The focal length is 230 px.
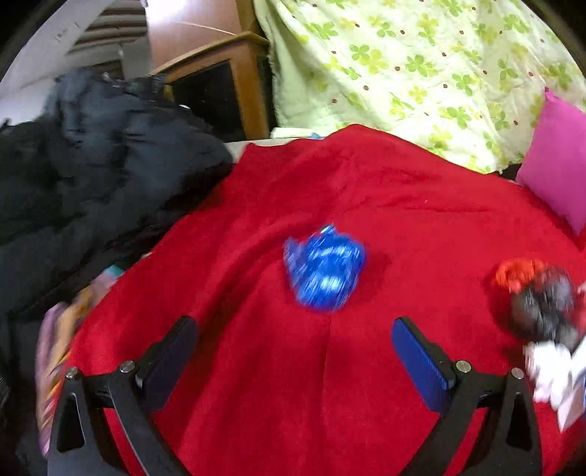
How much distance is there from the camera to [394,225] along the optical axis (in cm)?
32.7

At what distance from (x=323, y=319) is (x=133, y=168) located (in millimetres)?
323

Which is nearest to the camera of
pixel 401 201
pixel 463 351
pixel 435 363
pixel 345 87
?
pixel 435 363

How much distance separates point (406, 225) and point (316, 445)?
315 mm

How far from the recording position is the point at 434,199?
0.368 metres

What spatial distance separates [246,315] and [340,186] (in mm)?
285

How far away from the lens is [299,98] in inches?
29.43

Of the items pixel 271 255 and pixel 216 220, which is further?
pixel 216 220

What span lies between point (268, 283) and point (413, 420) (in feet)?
0.720

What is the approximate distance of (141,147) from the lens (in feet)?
0.800

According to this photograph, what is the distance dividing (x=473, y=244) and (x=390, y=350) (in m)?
0.227

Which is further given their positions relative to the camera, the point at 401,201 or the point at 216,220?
the point at 401,201

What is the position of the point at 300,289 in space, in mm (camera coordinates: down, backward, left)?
(46, -197, -7)

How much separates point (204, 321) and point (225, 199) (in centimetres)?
22.9

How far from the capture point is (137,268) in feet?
0.783

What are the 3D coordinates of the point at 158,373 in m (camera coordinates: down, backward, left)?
(0.049, -0.062, 0.050)

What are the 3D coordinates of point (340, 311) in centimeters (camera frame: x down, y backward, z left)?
(7.6, -22.7, -5.0)

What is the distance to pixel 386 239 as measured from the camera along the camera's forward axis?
0.304m

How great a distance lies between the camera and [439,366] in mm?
60

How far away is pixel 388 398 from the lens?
14.6 centimetres

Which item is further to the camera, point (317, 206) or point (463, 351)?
point (317, 206)

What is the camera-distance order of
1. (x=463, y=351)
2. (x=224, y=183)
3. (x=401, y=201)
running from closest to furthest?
(x=463, y=351)
(x=401, y=201)
(x=224, y=183)

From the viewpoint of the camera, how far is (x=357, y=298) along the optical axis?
0.236m
